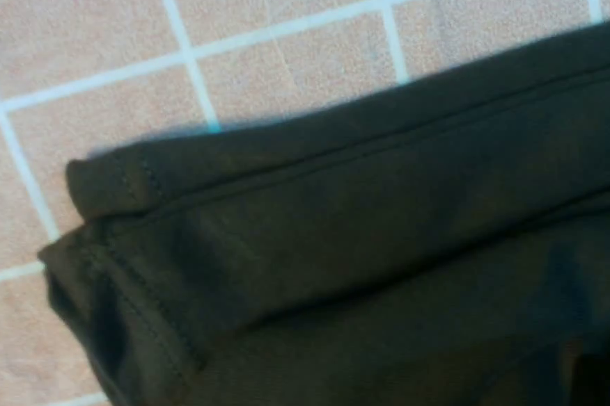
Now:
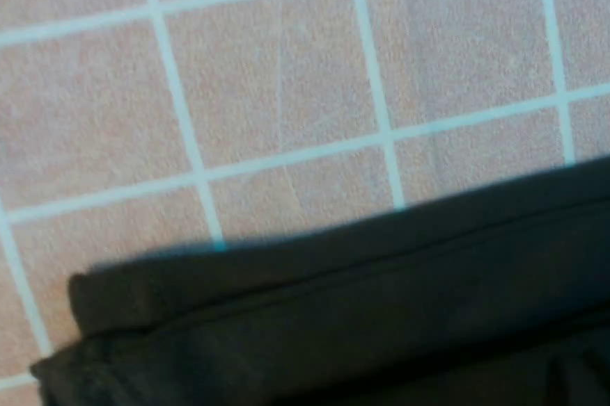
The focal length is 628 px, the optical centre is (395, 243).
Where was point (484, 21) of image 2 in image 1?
out of view
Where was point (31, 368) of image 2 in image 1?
[38, 253]
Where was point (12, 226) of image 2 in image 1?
[9, 114]
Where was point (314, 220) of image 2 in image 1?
[310, 98]
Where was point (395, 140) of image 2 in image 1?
[393, 4]
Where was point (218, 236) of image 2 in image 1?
[212, 118]
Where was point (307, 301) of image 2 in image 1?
[306, 185]
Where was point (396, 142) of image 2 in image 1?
[395, 7]
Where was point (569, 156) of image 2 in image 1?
[595, 13]
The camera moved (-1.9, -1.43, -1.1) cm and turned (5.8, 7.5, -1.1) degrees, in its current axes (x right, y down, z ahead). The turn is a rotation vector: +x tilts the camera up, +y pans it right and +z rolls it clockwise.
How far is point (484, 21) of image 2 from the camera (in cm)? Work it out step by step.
Same point in image 1: out of view, so can't triangulate
Estimated depth: about 15.9 cm
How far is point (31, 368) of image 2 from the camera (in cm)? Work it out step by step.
Same point in image 1: (38, 253)
Lens distortion: small
Without the rotation = (38, 253) rotated by (-5.8, -7.5, 1.1) degrees = (-84, 312)
Parallax in x = -84 - 31 = -115 px
Pixels from centre = -84 - 395 = -479 px
Depth = (focal length * move right - pixels from centre * move ahead) / parallax = (628 * (-1.9) - (-479) * (-1.1)) / (-115) = (-1193.2 - 526.9) / (-115) = -1720.1 / (-115) = 15.0 cm
